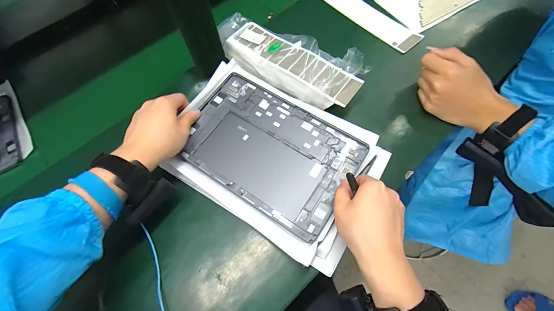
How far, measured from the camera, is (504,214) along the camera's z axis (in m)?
0.560

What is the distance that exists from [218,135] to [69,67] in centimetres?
44.5

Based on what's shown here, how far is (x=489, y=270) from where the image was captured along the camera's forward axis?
3.242 ft

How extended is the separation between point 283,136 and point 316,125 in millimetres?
54

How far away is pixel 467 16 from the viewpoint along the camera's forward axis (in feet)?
1.740

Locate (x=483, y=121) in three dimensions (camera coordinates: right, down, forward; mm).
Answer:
(308, -50, 415)

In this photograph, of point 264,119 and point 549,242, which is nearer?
point 264,119

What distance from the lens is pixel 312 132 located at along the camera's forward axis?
423 mm

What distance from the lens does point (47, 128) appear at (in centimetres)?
47.5

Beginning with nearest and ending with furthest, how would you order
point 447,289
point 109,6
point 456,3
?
point 456,3, point 109,6, point 447,289

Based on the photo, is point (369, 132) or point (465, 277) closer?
point (369, 132)

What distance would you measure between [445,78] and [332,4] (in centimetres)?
29.2

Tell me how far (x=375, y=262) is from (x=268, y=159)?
0.196 m

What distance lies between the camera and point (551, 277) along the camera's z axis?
1004mm

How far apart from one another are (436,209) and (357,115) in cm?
29.4

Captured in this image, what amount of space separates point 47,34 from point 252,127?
49.8 cm

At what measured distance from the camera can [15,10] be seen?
653mm

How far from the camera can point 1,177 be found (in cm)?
44.9

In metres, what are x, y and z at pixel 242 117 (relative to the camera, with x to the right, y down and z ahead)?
(-0.054, -0.060, 0.435)

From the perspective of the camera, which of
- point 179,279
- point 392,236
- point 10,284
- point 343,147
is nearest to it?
point 10,284

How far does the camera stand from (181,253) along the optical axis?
0.380 meters

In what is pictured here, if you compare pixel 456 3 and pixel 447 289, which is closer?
pixel 456 3

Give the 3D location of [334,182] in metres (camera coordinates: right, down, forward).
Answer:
(0.081, 0.038, 0.390)
